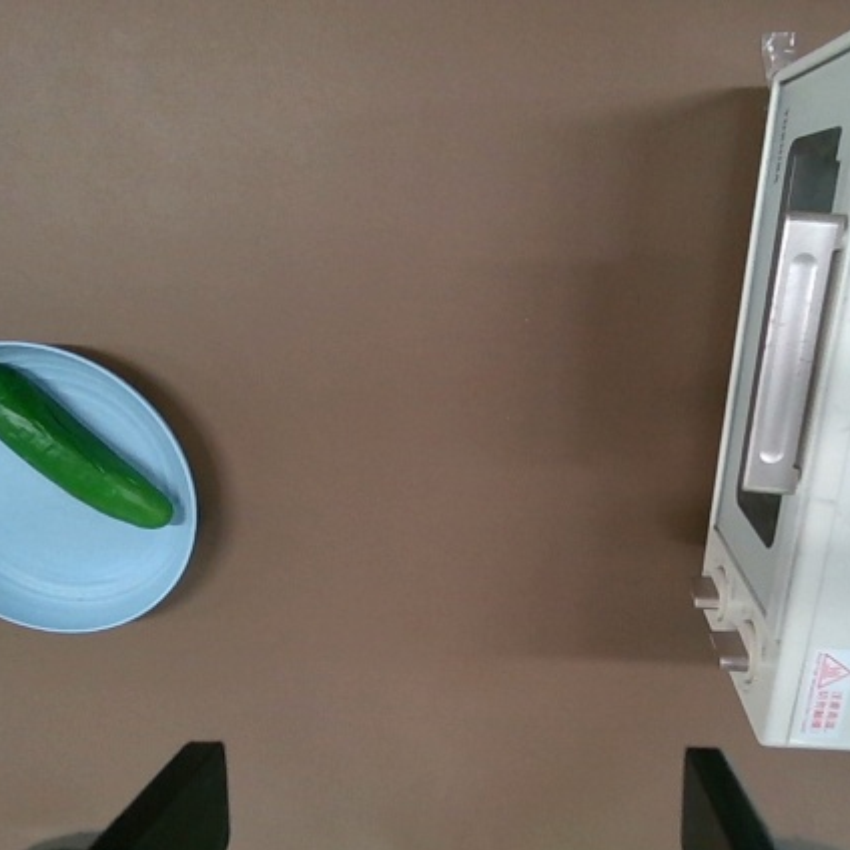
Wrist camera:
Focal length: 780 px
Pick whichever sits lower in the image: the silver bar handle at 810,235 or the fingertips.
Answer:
the fingertips
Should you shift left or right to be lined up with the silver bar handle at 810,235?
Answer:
right
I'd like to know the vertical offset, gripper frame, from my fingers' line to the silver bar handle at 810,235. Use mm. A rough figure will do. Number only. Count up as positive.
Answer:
139
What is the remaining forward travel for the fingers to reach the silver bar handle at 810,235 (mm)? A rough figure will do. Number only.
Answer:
211
